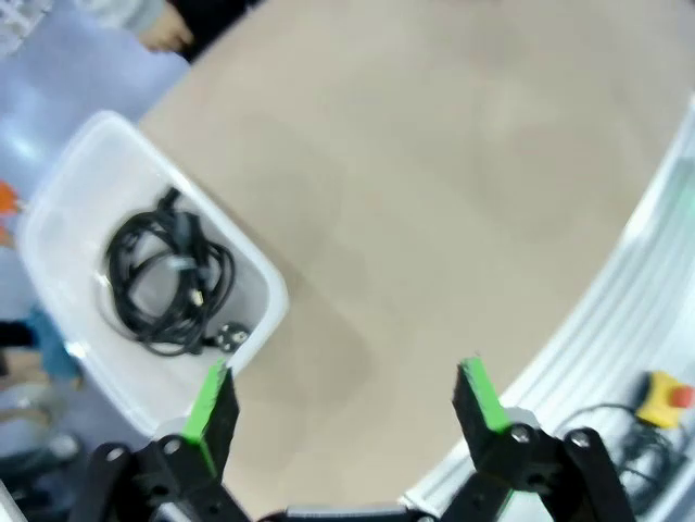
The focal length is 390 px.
Q: If you measured straight from the surface at (630, 444) to the surface at (153, 77) with a ruler, what would you get?
A: The real-world distance between the surface at (630, 444) and the surface at (153, 77) is approximately 2139 millimetres.
Q: The surface at (283, 275) is how far from the surface at (517, 185)?
A: From the surface at (517, 185) to the surface at (283, 275) it is 295 millimetres.
Q: Now determine: the surface at (517, 185) or the surface at (153, 77), which is farther from the camera?
A: Between the surface at (517, 185) and the surface at (153, 77), the greater distance from the camera belongs to the surface at (153, 77).
Q: I want to know how far the surface at (415, 443) is from the camera.
A: From the lens, the surface at (415, 443) is about 408 millimetres away.
Q: The surface at (415, 443) and the surface at (70, 85): distance?
A: A string stretched from the surface at (415, 443) to the surface at (70, 85) would measure 2408 millimetres.
Q: how far away is the surface at (70, 85) from the camera in this shot
A: Measured from the camera, the surface at (70, 85) is 1662 millimetres away.
Q: The surface at (100, 47) vs the surface at (283, 275), which is nearer the lens?
A: For the surface at (100, 47) versus the surface at (283, 275), closer to the camera is the surface at (283, 275).
Q: Say the depth of the surface at (630, 444).
A: Measured from the camera, the surface at (630, 444) is 475 millimetres away.
